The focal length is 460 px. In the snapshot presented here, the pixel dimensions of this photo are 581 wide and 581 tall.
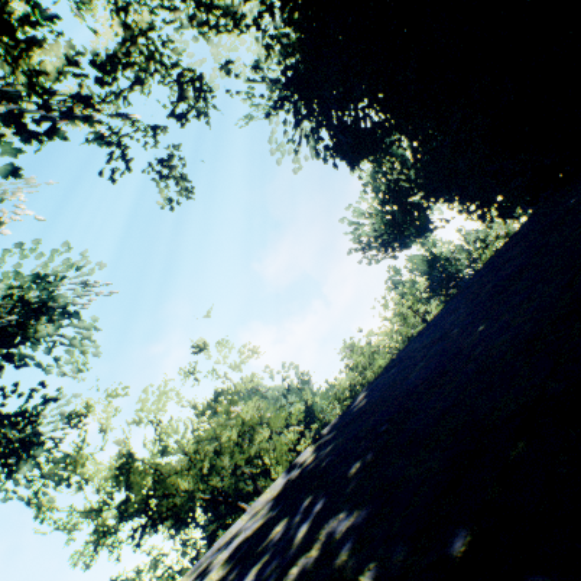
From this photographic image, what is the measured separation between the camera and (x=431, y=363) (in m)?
5.87

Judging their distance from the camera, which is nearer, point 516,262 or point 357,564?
point 357,564

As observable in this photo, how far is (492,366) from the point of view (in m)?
4.03

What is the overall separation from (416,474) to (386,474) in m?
0.48

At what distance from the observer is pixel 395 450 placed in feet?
13.1

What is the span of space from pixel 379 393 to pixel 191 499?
61.0 feet

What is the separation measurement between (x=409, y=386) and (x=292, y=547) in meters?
2.50

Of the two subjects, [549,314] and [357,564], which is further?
[549,314]

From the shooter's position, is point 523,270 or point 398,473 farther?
point 523,270

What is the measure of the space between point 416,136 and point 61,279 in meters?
18.8

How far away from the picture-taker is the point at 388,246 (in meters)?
18.7

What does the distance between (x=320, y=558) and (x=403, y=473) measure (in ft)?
2.69

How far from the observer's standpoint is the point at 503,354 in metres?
4.07

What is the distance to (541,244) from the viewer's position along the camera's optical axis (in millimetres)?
7603

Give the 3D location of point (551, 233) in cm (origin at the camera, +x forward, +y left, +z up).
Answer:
(788, -470, 103)

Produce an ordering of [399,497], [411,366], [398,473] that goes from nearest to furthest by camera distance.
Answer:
[399,497] < [398,473] < [411,366]

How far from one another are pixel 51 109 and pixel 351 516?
7924mm

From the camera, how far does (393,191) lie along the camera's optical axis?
18182 millimetres

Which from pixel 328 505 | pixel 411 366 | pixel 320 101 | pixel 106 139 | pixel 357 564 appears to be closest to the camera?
pixel 357 564

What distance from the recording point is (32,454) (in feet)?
71.8

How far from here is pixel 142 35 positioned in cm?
969

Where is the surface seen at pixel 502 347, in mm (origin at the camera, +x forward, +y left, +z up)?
(4284, -2041, -543)

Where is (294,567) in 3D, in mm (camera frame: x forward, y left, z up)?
(3429, -47, -1998)
